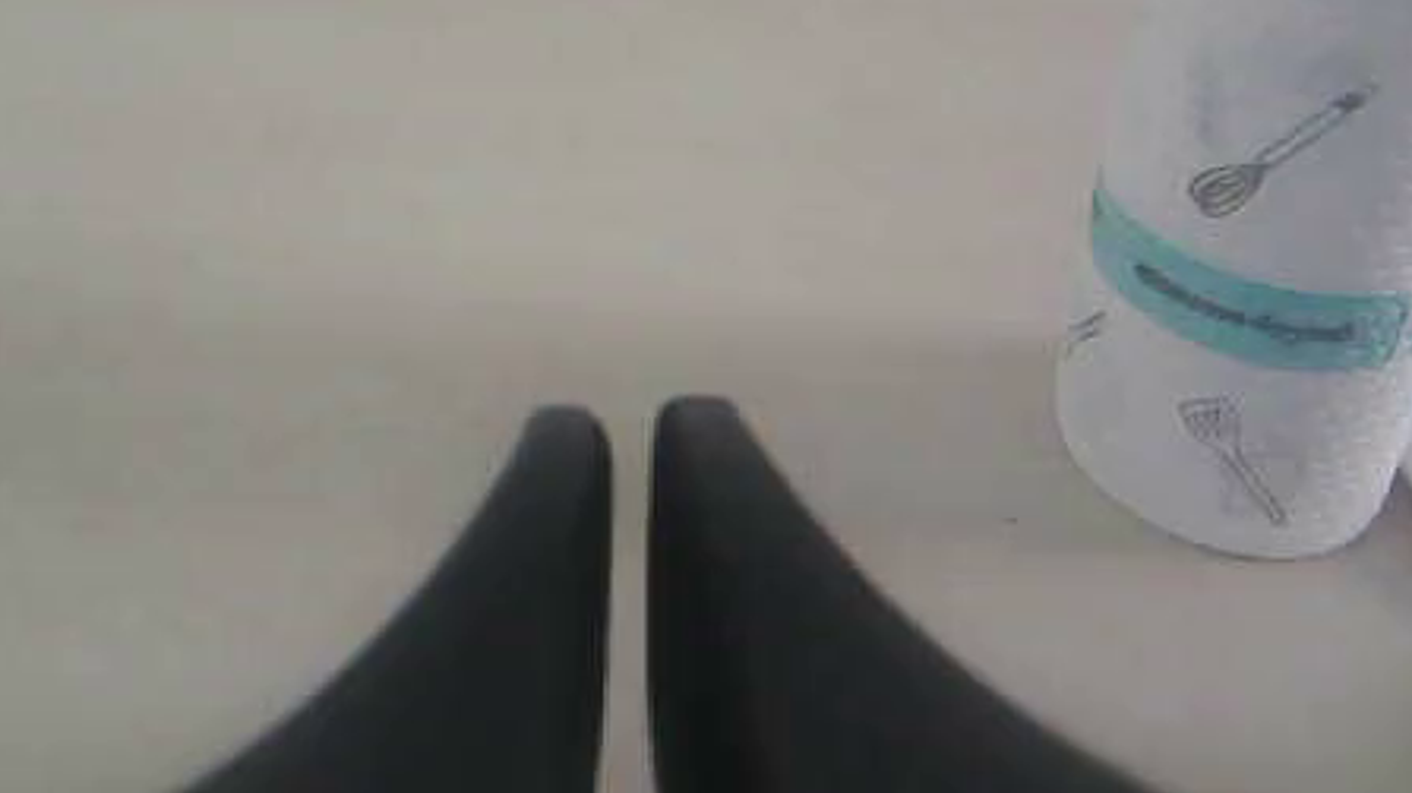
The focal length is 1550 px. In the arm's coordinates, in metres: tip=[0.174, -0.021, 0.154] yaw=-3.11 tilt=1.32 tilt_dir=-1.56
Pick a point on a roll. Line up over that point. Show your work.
Roll: at (1334, 52)
Where the gripper would land: below the picture
Error right in the picture: about 0.138 m
Error up in the picture: about 0.182 m
Picture right, in the arm's axes = (cos(yaw), sin(yaw)) = (cos(-3.11), sin(-3.11)) = (-1.000, -0.032)
Picture up, in the arm's axes = (-sin(yaw), cos(yaw)) = (0.032, -1.000)
Move = error right * picture right + error up * picture up = 0.138 * (-1.000, -0.032) + 0.182 * (0.032, -1.000) = (-0.132, -0.186) m
Goal = tip + move = (0.174, -0.021) + (-0.132, -0.186) = (0.042, -0.207) m
Length of the move = sqrt((-0.132)^2 + (-0.186)^2) = 0.228 m
Lined up already (within 0.02 m)? 0.228 >= 0.02, so no
